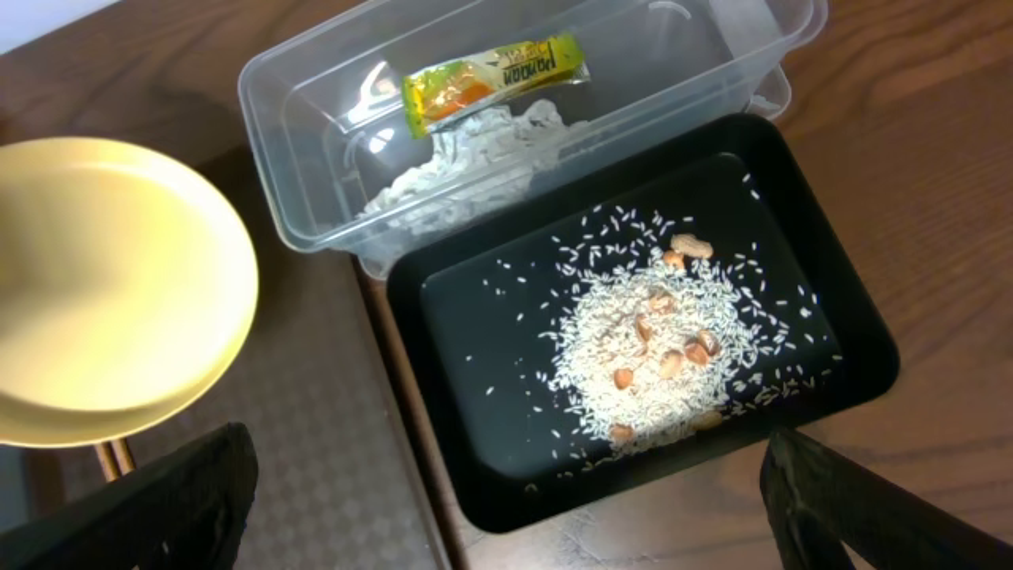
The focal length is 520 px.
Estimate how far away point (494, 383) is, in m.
0.360
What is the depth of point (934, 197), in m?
0.334
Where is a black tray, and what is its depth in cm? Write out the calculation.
Location: (698, 174)
Opposite edges: (422, 398), (838, 243)
Span in the image = sqrt((838 - 422)^2 + (398 - 243)^2) = 444 px
Actual span: about 27.6 cm
Depth = focal length * actual span / span in the image = 520 * 27.6 / 444 = 32.3 cm
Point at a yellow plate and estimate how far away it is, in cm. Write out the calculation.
Location: (128, 262)
Opposite edges: (128, 144), (128, 433)
Span in the image = 433 - 144 = 289 px
Actual span: about 19.0 cm
Depth = focal length * actual span / span in the image = 520 * 19.0 / 289 = 34.2 cm
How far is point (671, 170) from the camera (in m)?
0.360
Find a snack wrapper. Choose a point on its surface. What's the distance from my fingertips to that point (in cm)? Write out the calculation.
Where the fingertips would meet: at (500, 471), depth: about 9.5 cm
Snack wrapper: at (455, 87), depth: about 36.6 cm
Ahead = object depth - fingertip depth = 36.6 - 9.5 = 27.1 cm
Right of the fingertips: about -3.3 cm
Down from the fingertips: about -17.4 cm
Distance = sqrt(ahead^2 + right^2 + down^2) = sqrt(27.1^2 + (-3.3)^2 + (-17.4)^2) = 32.4 cm
